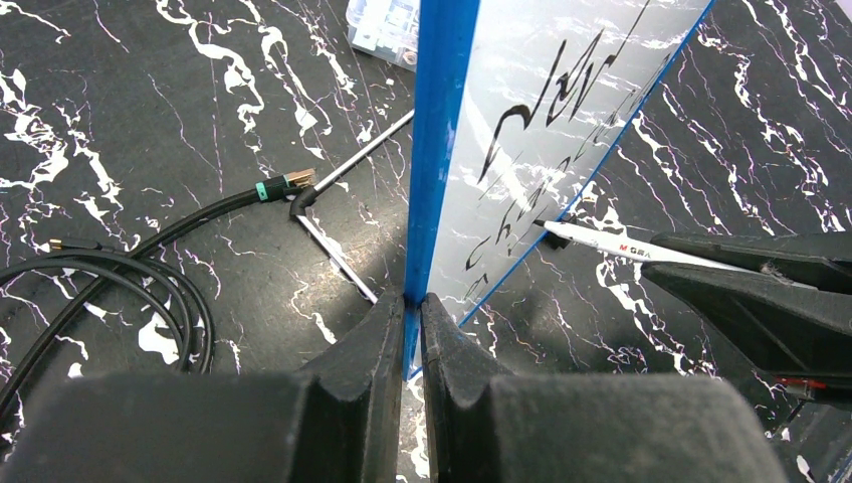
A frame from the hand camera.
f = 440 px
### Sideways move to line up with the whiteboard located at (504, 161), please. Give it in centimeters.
2.5 cm right

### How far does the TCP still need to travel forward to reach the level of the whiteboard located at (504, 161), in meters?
0.007 m

